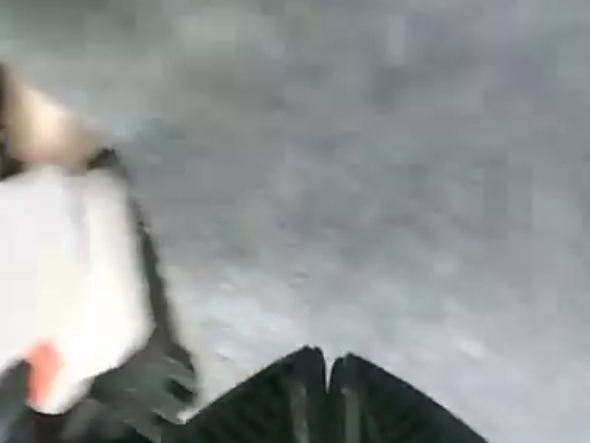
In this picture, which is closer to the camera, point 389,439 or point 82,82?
point 389,439

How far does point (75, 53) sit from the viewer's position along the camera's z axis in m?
0.198

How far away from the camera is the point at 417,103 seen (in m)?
0.164

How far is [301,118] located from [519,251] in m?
0.064

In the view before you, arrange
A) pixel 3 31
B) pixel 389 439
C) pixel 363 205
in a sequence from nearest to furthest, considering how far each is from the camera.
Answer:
pixel 389 439, pixel 363 205, pixel 3 31

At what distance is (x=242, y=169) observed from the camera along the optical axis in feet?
0.629

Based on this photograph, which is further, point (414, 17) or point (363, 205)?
point (363, 205)

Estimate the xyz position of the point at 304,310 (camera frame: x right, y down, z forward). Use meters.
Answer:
(0.003, 0.026, 0.203)

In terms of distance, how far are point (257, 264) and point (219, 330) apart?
0.098ft

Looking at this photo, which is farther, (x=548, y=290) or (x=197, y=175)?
(x=197, y=175)

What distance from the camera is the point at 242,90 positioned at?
0.597ft

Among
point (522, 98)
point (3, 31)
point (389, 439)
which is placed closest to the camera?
point (389, 439)

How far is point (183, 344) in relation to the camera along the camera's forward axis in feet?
0.744

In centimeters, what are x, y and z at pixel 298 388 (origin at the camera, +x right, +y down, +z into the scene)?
(0.1, 2.8, 11.9)

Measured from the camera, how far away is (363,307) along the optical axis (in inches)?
7.67

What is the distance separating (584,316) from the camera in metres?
0.170

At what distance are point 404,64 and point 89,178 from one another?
100 mm

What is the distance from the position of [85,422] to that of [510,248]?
16.4cm

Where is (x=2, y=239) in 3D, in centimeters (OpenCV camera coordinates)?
(-7.2, 0.5, 18.3)

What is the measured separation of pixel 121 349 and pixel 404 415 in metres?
0.139

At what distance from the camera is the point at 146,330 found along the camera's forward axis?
229 mm

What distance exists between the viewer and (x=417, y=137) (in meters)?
0.168
